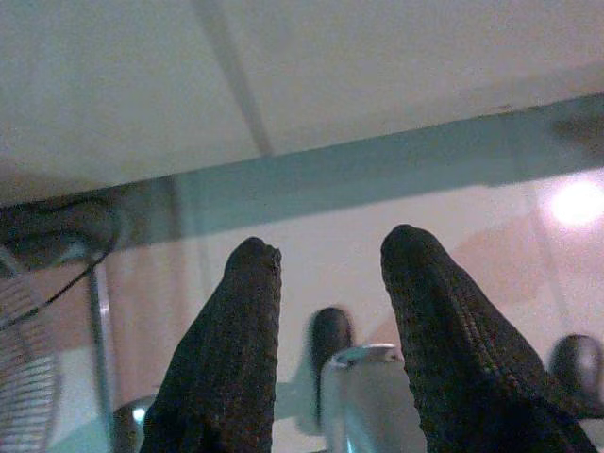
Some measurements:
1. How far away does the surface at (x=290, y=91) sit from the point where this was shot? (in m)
Looks like 0.404 meters.
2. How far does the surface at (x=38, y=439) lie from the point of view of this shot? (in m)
About 0.557 meters.
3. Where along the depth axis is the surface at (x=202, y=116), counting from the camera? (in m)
About 0.426 meters.
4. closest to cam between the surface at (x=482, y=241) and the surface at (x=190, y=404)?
It looks like the surface at (x=190, y=404) is nearer.
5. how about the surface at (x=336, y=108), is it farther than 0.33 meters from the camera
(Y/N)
Y.
